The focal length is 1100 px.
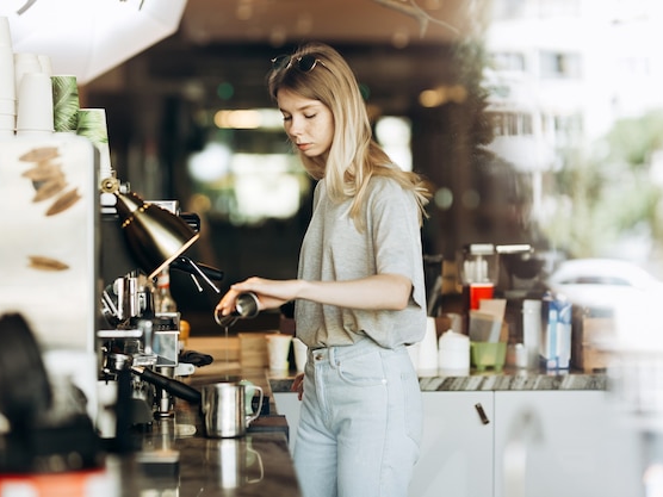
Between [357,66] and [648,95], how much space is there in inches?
56.3

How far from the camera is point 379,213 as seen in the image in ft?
7.72

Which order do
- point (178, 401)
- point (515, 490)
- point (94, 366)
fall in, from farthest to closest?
point (515, 490) > point (178, 401) > point (94, 366)

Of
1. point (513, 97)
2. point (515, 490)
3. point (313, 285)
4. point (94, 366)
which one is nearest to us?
point (94, 366)

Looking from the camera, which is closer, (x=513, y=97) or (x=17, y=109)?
(x=17, y=109)

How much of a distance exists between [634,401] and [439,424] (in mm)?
720

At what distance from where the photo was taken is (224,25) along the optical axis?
517cm

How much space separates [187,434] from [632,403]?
200cm

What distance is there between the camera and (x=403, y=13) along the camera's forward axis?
491cm

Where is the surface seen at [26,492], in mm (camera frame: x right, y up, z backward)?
(-336, -270, -1214)

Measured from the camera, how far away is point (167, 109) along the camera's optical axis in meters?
5.23

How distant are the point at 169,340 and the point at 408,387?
0.70 m

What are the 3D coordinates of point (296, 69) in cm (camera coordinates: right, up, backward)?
(-8, 40, -245)

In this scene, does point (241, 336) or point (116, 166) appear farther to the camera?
point (116, 166)

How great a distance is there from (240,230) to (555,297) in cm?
175

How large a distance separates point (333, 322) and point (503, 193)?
2.61m

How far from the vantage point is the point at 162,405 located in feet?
8.67

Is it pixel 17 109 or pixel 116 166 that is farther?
pixel 116 166

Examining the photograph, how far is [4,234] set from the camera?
172cm

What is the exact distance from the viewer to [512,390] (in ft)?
12.2

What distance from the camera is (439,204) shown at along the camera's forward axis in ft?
17.0

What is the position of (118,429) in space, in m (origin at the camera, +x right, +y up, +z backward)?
(-0.33, -0.28, -1.72)

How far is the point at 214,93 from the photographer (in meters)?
5.21
